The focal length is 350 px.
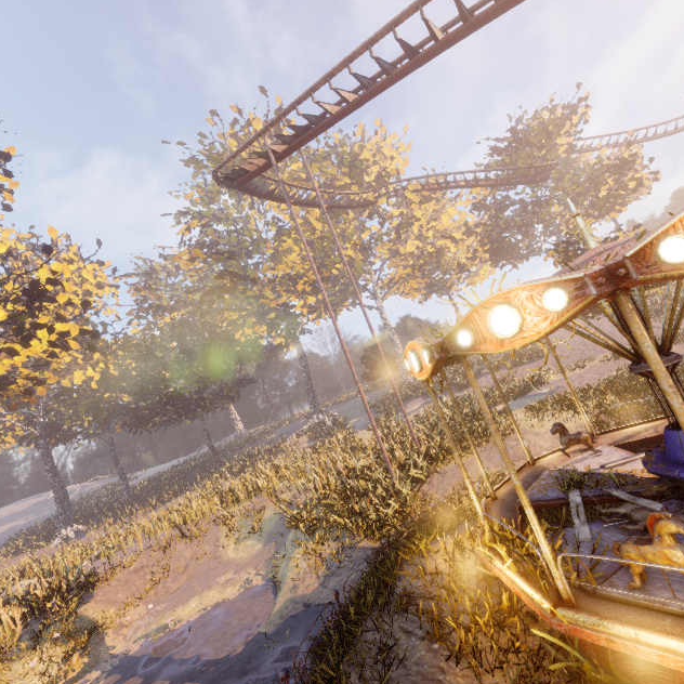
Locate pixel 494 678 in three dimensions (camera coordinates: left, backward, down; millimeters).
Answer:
(-2146, -4874, 4739)

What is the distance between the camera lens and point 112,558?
18.5 metres

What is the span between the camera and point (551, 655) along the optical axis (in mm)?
4863

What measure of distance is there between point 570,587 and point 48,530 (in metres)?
55.5

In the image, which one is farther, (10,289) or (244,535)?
(10,289)

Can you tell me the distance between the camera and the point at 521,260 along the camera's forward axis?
3912cm

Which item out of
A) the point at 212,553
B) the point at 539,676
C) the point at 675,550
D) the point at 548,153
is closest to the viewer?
the point at 675,550

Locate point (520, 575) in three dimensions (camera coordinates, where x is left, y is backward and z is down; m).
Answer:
(-2.58, -5.01, 3.38)

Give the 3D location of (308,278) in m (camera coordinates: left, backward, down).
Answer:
(3.69, -38.77, -7.10)

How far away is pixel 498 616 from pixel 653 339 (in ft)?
17.0

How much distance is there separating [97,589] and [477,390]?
699 inches

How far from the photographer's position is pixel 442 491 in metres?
11.9

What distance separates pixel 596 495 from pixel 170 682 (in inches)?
441

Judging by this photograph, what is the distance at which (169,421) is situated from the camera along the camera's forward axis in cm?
4429

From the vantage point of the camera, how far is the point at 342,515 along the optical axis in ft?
39.6

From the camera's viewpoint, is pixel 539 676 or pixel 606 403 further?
pixel 606 403

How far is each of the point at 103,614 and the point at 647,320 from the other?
63.0ft

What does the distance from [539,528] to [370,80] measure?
1475 cm

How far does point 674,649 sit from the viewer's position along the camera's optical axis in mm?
3289

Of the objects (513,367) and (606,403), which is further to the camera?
(513,367)

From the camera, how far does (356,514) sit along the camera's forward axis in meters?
12.5

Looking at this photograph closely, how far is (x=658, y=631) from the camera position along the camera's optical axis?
3539mm

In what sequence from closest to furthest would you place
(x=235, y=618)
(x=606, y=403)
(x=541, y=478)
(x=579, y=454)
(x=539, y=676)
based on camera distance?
(x=539, y=676), (x=541, y=478), (x=579, y=454), (x=235, y=618), (x=606, y=403)
